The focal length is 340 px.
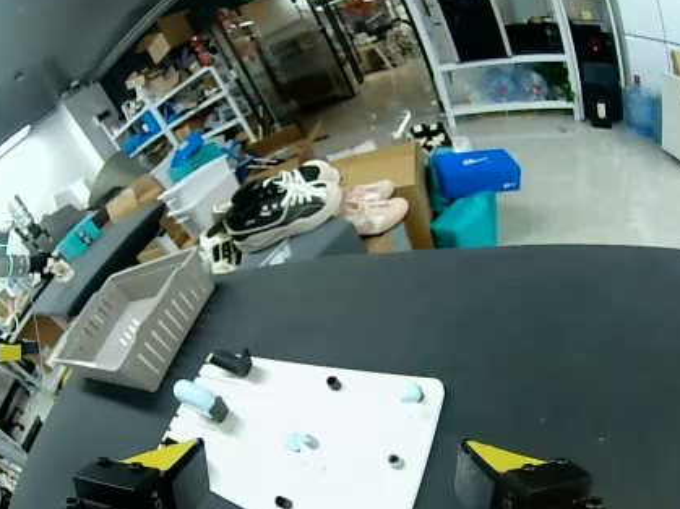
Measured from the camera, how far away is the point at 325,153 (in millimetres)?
3257

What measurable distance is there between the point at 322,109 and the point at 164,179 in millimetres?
3046

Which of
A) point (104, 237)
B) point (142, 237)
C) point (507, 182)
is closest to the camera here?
point (507, 182)

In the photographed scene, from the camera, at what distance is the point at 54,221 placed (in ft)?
11.198

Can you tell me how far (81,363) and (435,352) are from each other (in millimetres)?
528

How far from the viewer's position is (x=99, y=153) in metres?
4.063

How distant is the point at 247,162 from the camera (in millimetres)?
2759

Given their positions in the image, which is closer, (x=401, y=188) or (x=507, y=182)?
(x=401, y=188)

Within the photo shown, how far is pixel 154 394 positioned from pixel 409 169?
1.047 metres

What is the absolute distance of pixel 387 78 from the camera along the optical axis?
5.252 meters

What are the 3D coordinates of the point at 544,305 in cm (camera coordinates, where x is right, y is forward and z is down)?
(20.2, 29.2, 4.2)

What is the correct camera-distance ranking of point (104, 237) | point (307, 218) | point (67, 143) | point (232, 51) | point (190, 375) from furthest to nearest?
point (67, 143), point (232, 51), point (104, 237), point (307, 218), point (190, 375)

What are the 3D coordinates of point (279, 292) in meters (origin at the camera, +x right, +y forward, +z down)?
(-0.084, 0.474, 0.053)

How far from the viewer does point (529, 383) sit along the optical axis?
0.785ft

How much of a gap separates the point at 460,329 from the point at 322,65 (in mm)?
5320

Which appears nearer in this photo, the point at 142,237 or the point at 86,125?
the point at 142,237

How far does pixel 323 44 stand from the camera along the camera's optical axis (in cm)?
452.6

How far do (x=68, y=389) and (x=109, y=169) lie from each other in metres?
3.794

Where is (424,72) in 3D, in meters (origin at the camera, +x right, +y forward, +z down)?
(1.275, 4.663, -2.879)

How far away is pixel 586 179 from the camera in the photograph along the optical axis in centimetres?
162.0

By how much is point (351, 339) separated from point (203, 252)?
91.7cm

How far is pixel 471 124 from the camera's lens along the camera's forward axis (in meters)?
2.731

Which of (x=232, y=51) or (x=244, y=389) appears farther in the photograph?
(x=232, y=51)
